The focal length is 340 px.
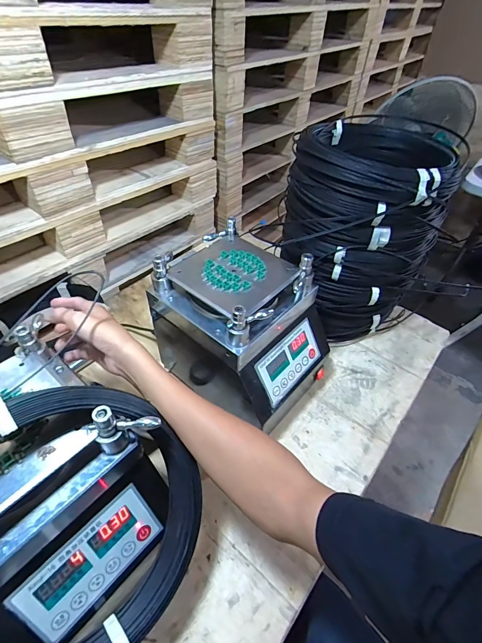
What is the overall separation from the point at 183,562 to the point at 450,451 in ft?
4.804

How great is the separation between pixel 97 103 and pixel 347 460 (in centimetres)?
110.6

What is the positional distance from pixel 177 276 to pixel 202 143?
64.8cm

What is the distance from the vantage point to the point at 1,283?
806 mm

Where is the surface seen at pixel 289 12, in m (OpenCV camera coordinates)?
(0.163, -1.028, 1.127)

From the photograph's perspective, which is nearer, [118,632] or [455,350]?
[118,632]

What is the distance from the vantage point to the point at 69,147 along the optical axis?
2.499ft

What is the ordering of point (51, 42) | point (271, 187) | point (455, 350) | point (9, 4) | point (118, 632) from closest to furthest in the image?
point (118, 632) < point (9, 4) < point (51, 42) < point (271, 187) < point (455, 350)

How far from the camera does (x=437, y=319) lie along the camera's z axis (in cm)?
203.9

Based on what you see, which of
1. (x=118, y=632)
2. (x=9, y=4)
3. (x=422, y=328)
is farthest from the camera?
(x=422, y=328)

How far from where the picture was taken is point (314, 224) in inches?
26.37

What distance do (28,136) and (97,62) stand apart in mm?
483

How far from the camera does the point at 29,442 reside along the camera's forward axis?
356 millimetres

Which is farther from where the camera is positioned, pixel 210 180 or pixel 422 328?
pixel 210 180

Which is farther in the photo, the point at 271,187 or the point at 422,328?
the point at 271,187

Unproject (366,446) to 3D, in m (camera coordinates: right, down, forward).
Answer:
(0.243, 0.242, 0.655)

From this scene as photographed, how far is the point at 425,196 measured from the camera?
1.844 feet

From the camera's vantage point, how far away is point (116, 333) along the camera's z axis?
16.78 inches

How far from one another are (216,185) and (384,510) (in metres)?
1.128

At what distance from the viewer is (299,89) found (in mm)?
1275

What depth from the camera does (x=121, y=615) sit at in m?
0.394

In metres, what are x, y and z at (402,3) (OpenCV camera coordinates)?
(0.754, -1.483, 1.581)

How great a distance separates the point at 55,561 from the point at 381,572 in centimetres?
33.4
